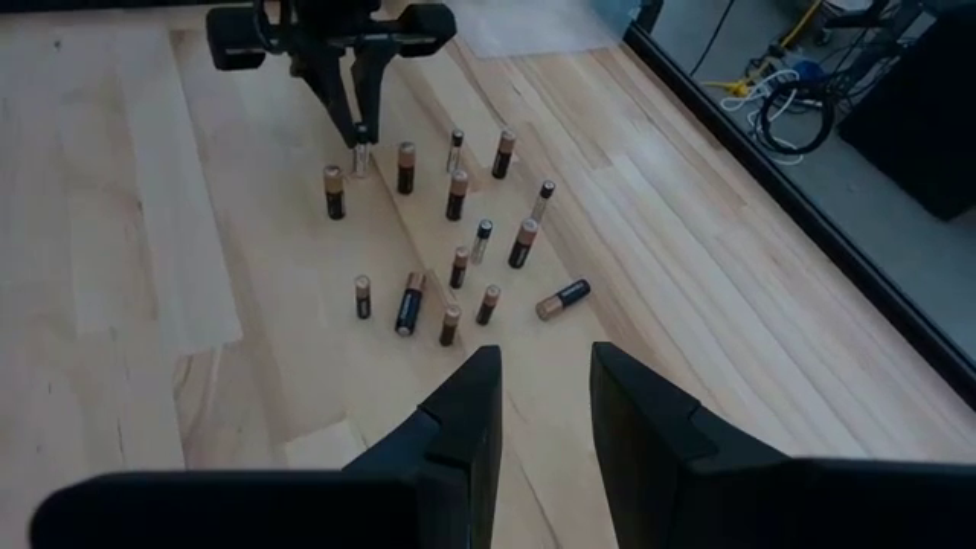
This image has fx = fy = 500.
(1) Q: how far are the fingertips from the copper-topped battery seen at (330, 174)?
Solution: 0.300 m.
